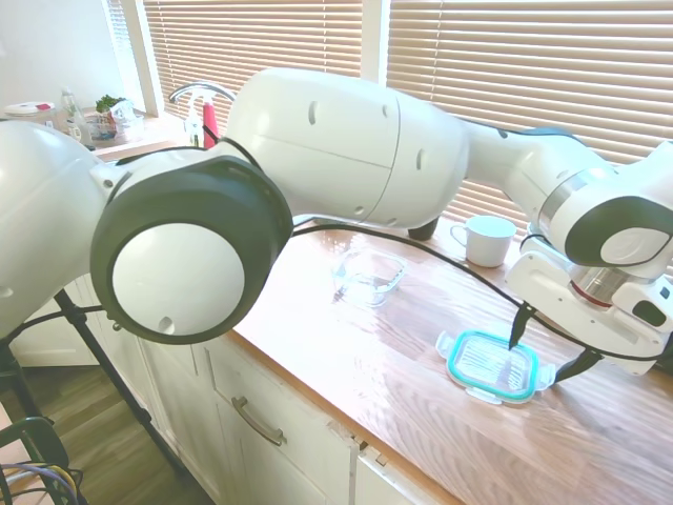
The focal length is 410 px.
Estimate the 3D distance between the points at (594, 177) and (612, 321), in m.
0.21
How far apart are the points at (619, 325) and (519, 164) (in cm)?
23.1
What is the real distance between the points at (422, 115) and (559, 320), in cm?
39.2
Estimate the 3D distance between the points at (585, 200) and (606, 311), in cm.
19.3
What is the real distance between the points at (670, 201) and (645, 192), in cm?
3.1
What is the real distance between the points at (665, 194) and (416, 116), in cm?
26.5
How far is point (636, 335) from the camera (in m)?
0.48
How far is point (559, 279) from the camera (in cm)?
52.5
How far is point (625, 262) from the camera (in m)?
0.40
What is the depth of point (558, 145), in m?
0.43
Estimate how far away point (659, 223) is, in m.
0.37
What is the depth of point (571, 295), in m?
0.52
